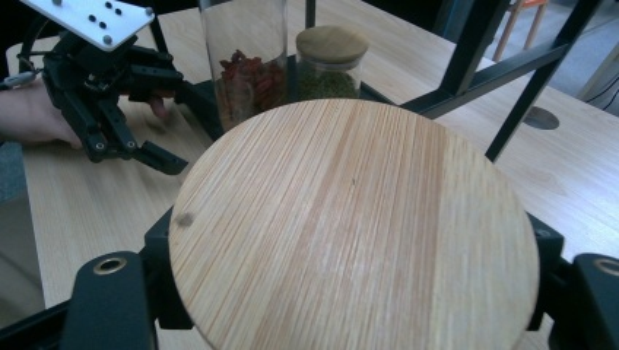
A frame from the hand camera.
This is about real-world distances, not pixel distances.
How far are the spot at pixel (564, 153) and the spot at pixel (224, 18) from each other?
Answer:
roughly 36.9 cm
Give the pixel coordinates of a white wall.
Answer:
No white wall in view, so I can't say.
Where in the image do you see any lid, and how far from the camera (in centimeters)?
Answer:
(354, 225), 6.7 cm
